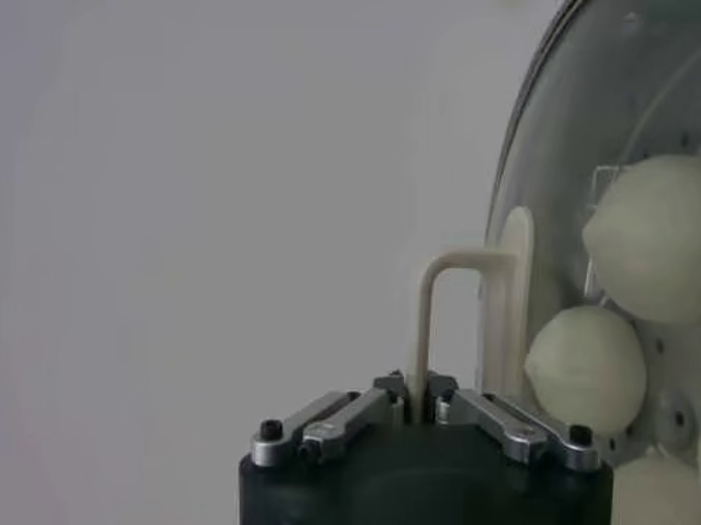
Tell me the distance from the viewpoint to pixel (247, 270). Use inches.
Answer: 21.5 inches
How far is it from pixel (193, 398) over to pixel (601, 385)? Use inches.
Answer: 17.5 inches
i need the depth for pixel (76, 294)
Use inches.
Answer: 22.1 inches
So how far is pixel (9, 184) from pixel (247, 270)? Use inches.
Answer: 11.3 inches
How far back from the lens is pixel (193, 398)? Use inches.
Answer: 21.6 inches
How far does the camera sit from pixel (9, 184)? Use inches.
Answer: 22.3 inches
